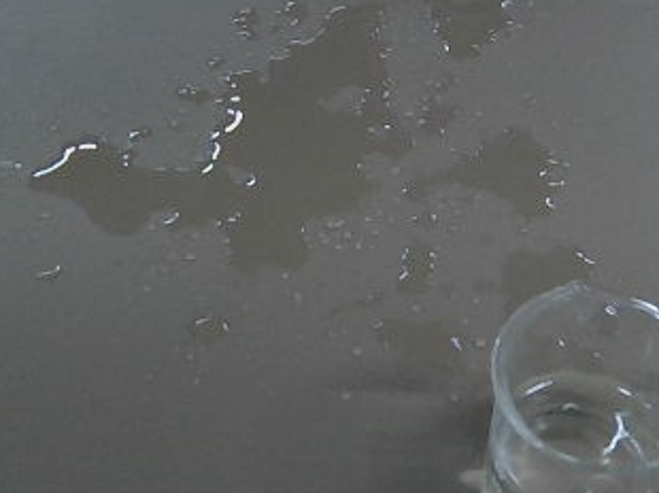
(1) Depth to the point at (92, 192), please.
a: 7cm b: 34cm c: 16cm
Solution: b
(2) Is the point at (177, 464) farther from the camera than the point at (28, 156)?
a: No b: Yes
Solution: a
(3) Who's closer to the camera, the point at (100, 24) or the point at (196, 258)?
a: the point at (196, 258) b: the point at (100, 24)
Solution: a
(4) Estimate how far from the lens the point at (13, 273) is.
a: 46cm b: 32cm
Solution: b
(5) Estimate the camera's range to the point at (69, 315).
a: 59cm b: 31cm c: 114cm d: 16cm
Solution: b
